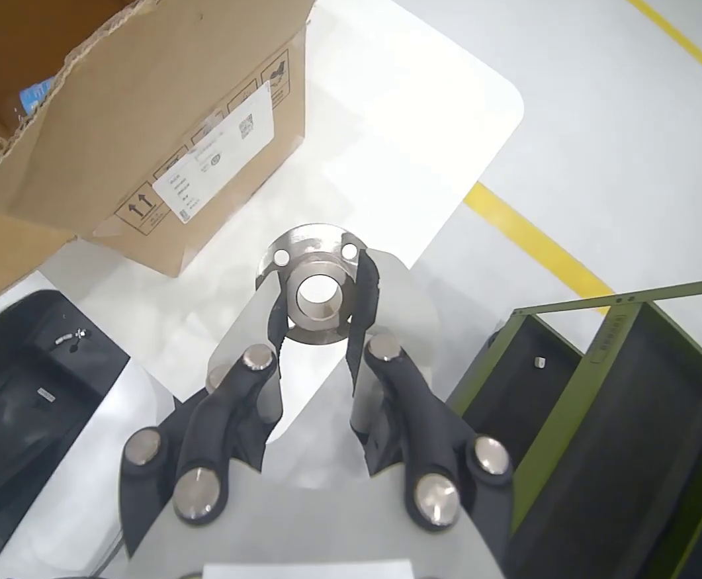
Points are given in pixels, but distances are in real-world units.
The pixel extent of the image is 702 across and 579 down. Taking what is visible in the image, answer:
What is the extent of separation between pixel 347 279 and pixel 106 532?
0.76 m

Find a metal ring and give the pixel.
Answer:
(309, 243)

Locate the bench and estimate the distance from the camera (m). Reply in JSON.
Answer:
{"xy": [415, 106], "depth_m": 0.425}

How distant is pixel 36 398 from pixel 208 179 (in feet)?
2.37

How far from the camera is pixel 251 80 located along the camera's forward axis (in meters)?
0.23

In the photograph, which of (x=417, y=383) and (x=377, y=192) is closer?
(x=417, y=383)

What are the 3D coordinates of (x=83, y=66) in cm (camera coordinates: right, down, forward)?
(-10.5, -8.7, 10.6)

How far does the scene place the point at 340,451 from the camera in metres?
0.92

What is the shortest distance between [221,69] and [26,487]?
33.00 inches

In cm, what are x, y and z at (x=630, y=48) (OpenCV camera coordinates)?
(126.7, -107.7, 135.9)

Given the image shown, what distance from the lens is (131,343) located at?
1.085ft

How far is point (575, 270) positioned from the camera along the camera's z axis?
1138 mm

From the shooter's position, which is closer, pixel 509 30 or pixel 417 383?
pixel 417 383

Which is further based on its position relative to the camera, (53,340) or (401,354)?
(53,340)

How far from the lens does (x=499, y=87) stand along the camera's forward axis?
44.9cm

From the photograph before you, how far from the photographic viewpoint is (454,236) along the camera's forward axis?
1.08 meters

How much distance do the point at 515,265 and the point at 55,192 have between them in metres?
1.19

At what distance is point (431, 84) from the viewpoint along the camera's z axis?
0.43m

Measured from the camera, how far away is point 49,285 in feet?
2.06
